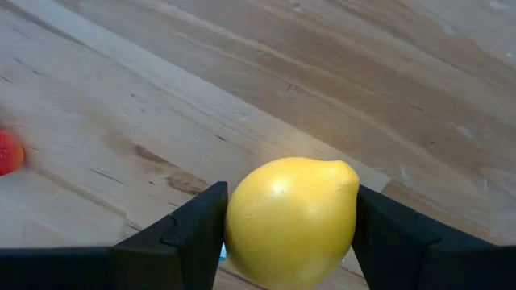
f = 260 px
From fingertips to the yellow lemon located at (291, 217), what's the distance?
approx. 33 mm
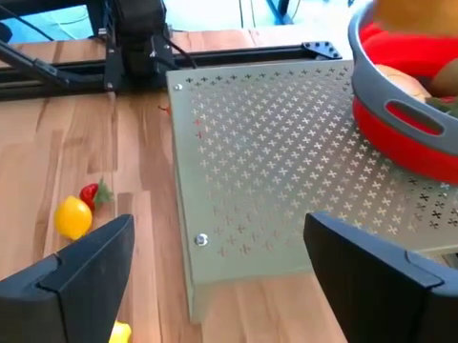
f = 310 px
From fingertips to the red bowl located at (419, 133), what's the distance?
approx. 141 mm
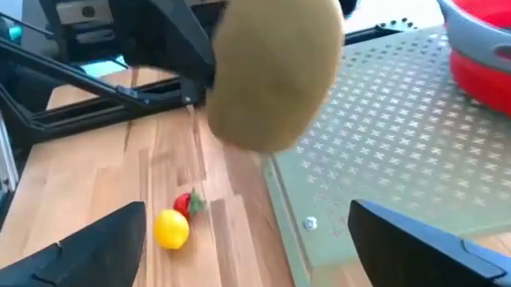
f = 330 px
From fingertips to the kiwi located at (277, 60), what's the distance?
approx. 53 mm
